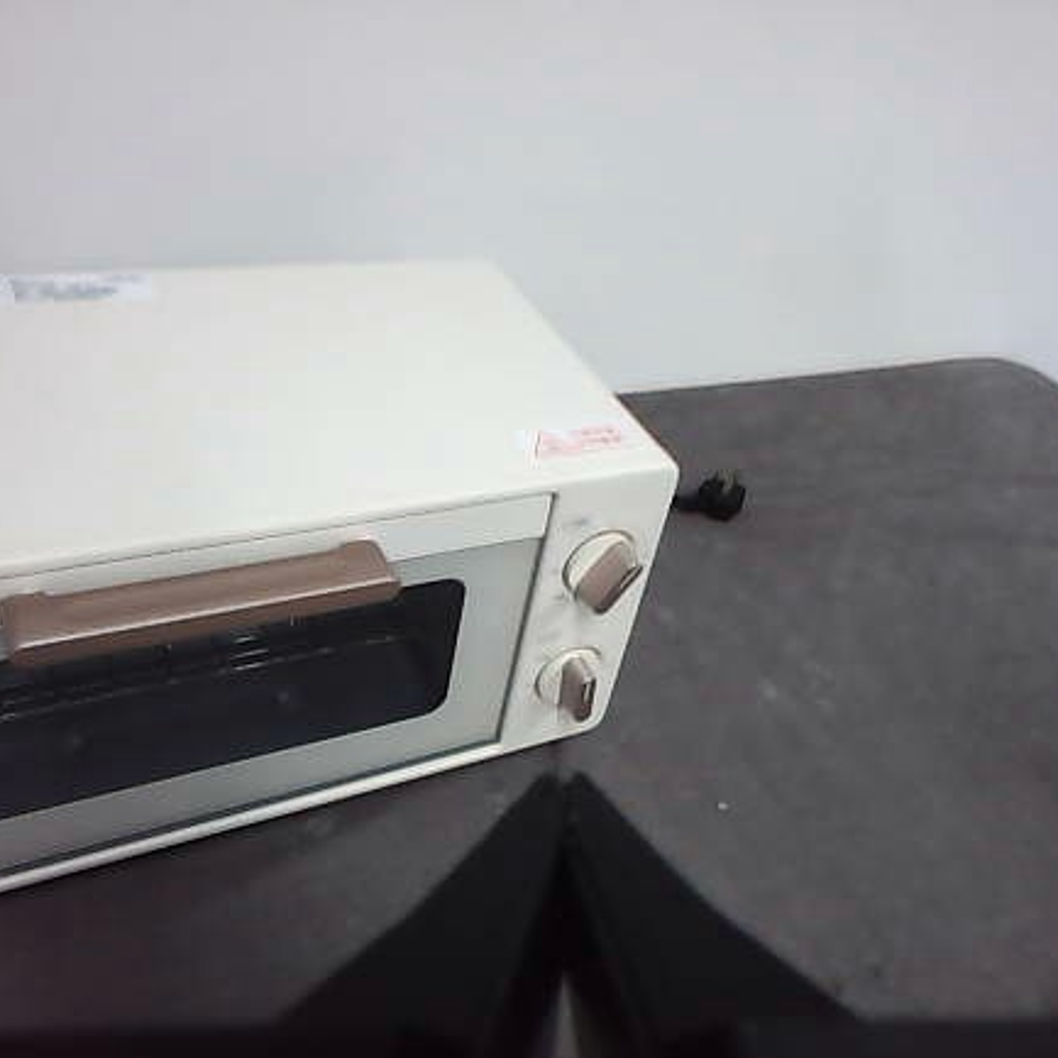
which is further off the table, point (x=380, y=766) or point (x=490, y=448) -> point (x=490, y=448)
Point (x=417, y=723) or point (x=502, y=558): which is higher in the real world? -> point (x=502, y=558)
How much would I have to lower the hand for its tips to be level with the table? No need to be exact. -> 365 mm
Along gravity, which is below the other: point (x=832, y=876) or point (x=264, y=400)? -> point (x=832, y=876)
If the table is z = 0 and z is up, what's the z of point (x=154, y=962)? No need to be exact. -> 0 mm
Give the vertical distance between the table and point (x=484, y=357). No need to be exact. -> 204 mm
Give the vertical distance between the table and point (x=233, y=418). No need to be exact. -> 204 mm
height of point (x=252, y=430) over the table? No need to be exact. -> 204 mm
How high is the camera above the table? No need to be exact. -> 465 mm
